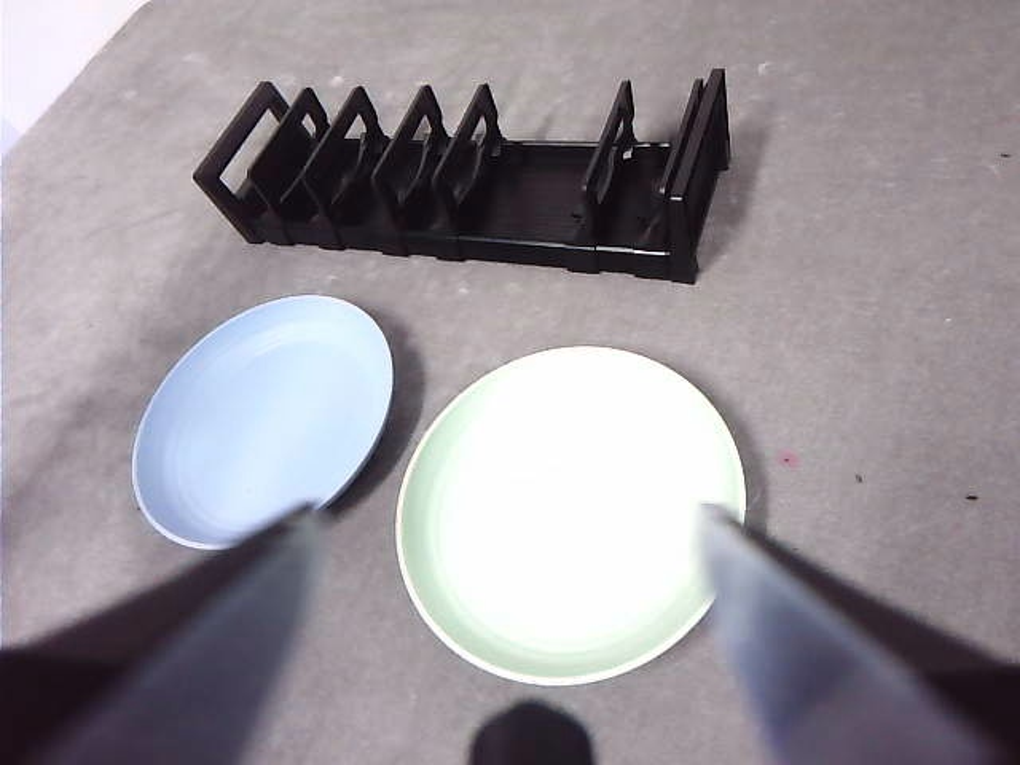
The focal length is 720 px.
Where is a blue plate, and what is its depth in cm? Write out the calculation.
Pixel: (266, 418)
Edges: (132, 473), (391, 361)
Size in the image = sqrt((391 - 132)^2 + (473 - 361)^2) = 282 px
True size: about 19.6 cm
Distance = focal length * true size / size in the image = 720 * 19.6 / 282 = 50.0 cm
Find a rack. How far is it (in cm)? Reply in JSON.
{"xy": [617, 203], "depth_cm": 53.5}
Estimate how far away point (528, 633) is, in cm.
39.6
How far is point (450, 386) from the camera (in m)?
0.502
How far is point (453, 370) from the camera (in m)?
0.509
